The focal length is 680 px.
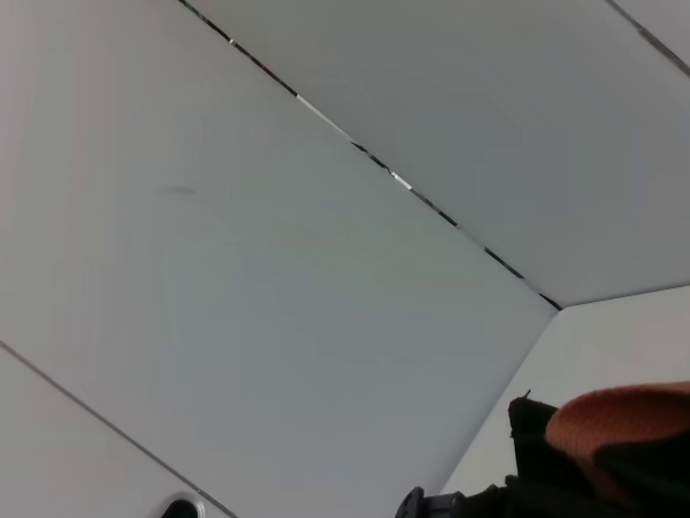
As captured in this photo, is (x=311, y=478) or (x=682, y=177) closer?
(x=682, y=177)

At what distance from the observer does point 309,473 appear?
742 millimetres

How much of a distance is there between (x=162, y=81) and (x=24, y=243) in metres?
0.224

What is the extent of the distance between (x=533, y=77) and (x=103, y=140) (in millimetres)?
455

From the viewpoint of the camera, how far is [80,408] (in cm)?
70.1

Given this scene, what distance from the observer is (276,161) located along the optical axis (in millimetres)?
773

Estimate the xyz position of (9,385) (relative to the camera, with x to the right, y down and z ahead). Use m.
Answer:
(-0.333, 0.125, 0.689)

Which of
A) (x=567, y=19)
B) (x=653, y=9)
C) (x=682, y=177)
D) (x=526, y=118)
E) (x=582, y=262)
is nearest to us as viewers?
(x=653, y=9)

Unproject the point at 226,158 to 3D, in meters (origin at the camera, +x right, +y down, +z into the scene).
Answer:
(-0.132, -0.111, 0.761)

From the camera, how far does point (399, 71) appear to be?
0.624 meters

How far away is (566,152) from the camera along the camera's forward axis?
56.7cm

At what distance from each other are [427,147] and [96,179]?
34.9cm

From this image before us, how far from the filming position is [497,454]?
2.301ft

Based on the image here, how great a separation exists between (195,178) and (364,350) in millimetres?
267

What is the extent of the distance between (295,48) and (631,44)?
0.366 metres

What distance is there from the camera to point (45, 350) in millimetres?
700

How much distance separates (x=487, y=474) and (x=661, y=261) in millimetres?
267

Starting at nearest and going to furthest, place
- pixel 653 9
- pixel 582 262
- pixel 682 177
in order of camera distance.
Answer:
pixel 653 9 < pixel 682 177 < pixel 582 262

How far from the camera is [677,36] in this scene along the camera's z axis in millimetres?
409

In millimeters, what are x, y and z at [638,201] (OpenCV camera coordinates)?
(240, -47, 561)

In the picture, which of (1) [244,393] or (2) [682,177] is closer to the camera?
(2) [682,177]

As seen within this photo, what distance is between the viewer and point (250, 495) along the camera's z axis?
2.380ft

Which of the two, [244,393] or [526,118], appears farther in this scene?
[244,393]
